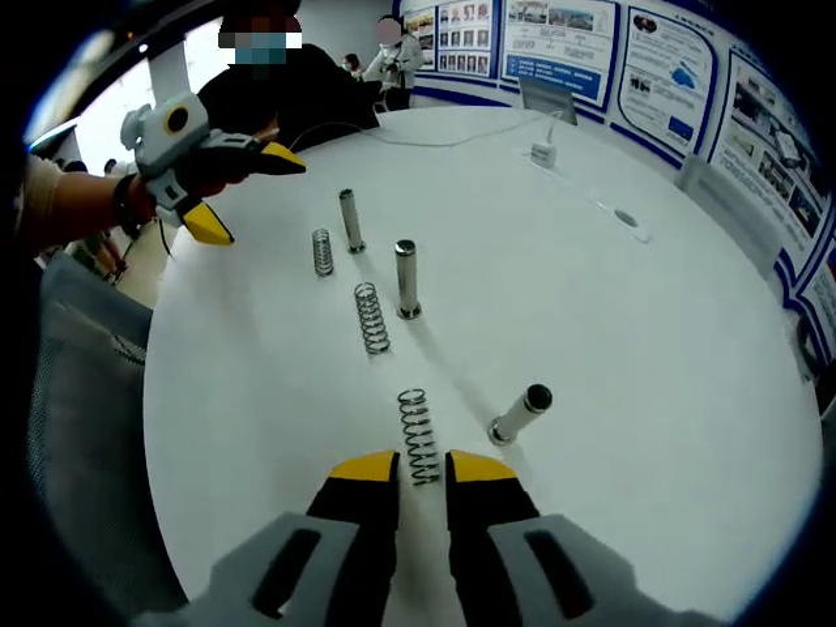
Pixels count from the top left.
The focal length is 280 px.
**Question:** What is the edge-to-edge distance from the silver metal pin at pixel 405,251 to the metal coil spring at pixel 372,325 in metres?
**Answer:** 0.011

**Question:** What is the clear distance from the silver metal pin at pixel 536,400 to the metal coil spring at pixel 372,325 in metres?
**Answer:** 0.077

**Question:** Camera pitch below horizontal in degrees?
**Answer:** 52

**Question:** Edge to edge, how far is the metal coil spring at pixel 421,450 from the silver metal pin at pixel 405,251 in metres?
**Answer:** 0.050

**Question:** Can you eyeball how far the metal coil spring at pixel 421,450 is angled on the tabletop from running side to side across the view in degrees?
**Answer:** 79

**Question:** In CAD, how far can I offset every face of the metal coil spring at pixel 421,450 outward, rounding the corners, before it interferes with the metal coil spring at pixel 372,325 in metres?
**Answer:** 0.029

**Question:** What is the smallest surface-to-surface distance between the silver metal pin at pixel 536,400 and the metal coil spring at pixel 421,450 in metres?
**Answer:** 0.030

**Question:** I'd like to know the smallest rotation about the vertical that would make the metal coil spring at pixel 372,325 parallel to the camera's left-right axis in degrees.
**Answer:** 73

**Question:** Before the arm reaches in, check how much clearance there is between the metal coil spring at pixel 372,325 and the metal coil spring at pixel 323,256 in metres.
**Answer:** 0.030

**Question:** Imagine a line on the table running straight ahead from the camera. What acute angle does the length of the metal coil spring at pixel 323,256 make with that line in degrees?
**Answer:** 18

